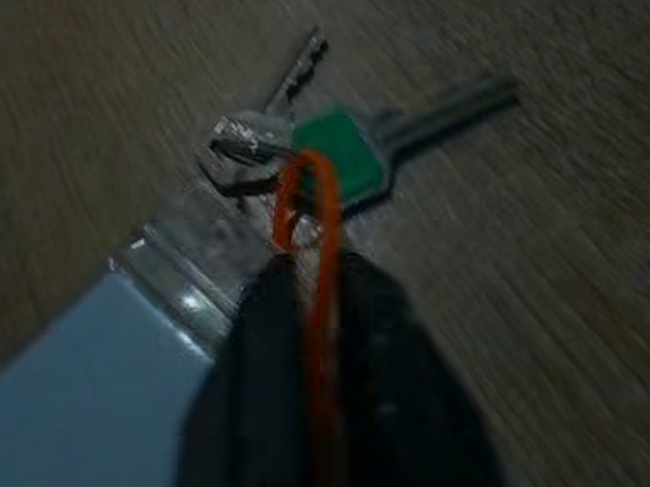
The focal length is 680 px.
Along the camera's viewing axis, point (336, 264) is 3.7 inches out.
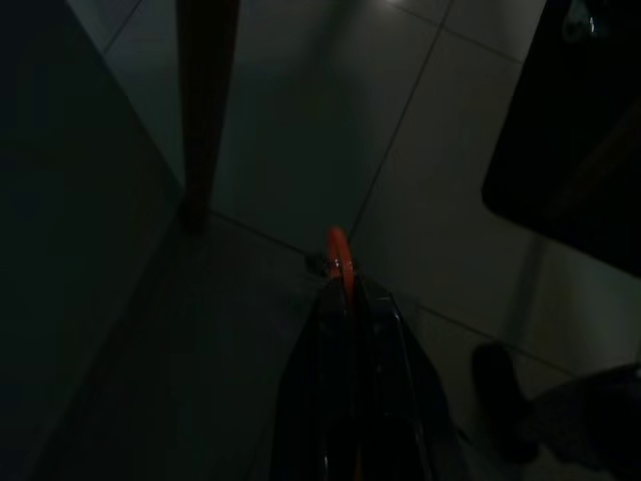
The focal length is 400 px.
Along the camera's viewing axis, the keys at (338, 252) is 4.6 inches out.
